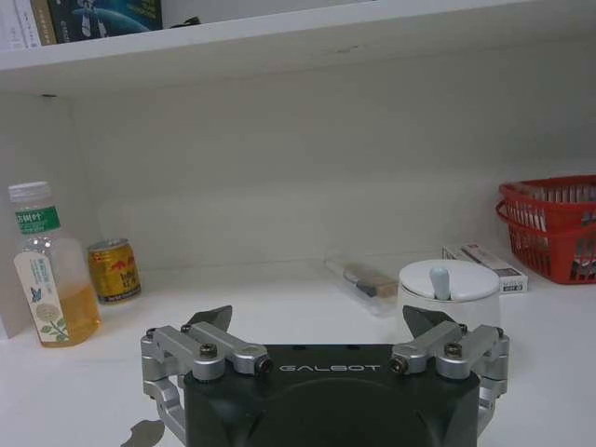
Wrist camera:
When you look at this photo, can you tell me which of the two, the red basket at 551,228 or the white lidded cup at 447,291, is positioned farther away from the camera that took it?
red basket

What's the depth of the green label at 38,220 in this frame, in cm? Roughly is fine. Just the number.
43

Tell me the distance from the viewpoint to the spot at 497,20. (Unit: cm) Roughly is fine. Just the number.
40

